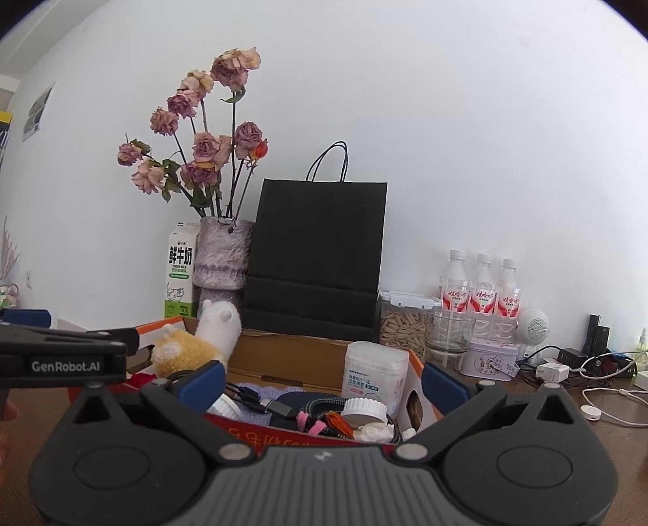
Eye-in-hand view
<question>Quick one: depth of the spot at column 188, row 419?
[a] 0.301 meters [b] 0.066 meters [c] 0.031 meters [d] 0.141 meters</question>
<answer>b</answer>
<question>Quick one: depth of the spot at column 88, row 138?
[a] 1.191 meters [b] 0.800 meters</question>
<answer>b</answer>
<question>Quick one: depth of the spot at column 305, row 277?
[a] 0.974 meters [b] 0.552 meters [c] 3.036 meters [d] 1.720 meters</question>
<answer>b</answer>
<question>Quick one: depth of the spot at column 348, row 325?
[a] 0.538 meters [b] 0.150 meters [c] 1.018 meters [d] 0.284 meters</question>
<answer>a</answer>
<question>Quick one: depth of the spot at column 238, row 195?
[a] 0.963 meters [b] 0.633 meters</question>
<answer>b</answer>
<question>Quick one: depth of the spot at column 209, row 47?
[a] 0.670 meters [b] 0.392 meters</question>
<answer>a</answer>
